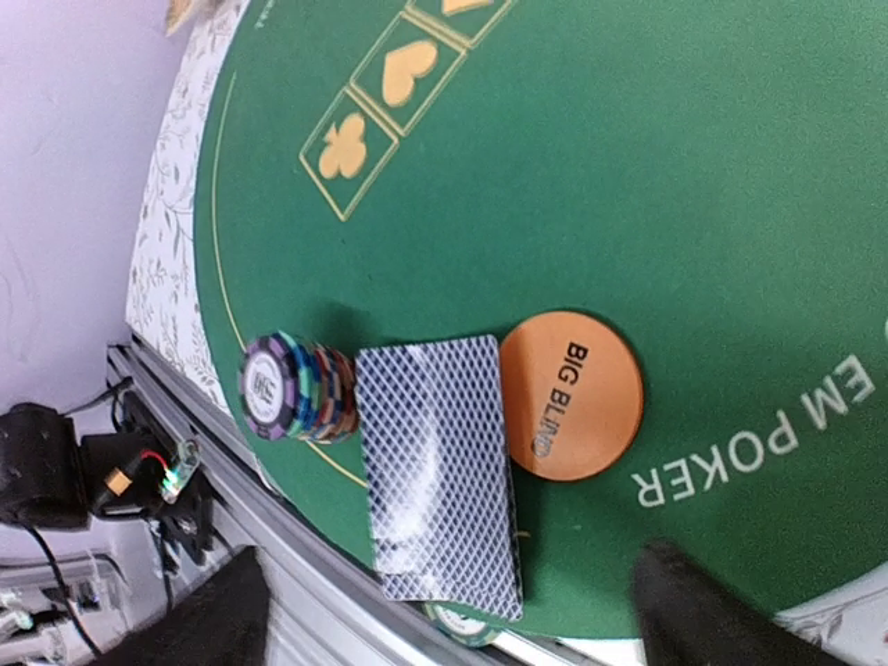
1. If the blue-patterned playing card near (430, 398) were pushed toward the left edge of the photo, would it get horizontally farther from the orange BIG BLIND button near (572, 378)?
Yes
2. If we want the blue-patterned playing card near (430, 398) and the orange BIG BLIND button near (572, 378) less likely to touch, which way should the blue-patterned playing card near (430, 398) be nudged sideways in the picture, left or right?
Left
